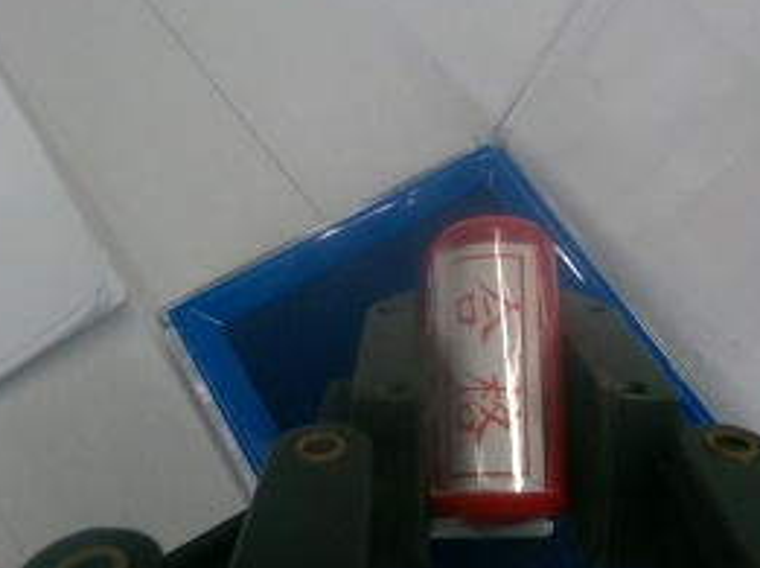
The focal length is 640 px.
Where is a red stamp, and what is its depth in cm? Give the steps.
Location: (490, 371)
Endpoints: (491, 216), (498, 525)
Apparent size = sqrt((498 - 491)^2 + (525 - 216)^2) = 309 px
Real size: about 4.4 cm
Depth = focal length * real size / apparent size = 640 * 4.4 / 309 = 9.1 cm
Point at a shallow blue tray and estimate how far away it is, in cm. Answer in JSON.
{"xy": [295, 324], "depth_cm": 13.0}
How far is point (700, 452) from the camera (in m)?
0.069
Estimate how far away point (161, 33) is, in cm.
17.5
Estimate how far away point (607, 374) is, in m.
0.080
